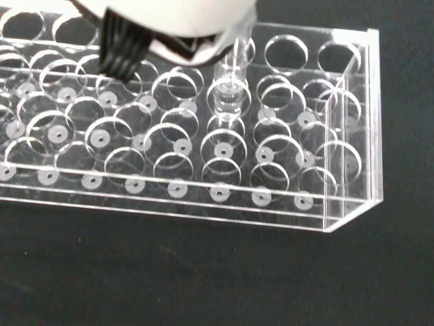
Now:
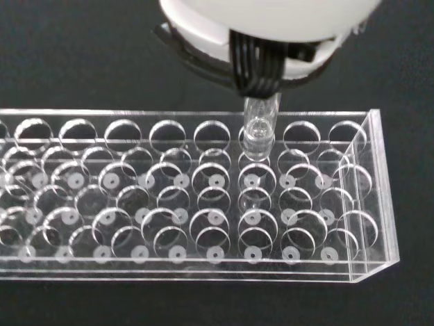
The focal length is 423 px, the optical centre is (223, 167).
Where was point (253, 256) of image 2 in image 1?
[219, 193]
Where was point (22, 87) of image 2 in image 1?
out of view
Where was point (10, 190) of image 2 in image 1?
out of view
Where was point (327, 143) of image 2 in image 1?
[314, 73]
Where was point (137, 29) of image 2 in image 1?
out of view
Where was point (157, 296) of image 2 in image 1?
[108, 226]
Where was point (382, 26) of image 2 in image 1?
out of view
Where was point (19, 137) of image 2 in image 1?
out of view
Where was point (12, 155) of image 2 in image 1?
out of view
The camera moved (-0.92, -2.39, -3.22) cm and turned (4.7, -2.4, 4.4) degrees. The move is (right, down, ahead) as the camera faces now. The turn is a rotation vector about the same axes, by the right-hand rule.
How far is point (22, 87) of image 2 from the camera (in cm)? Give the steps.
In image 1: out of view, so can't triangulate
Depth by eye ≈ 31.7 cm
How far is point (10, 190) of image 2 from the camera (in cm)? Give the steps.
In image 1: out of view, so can't triangulate
Depth by eye ≈ 28.4 cm
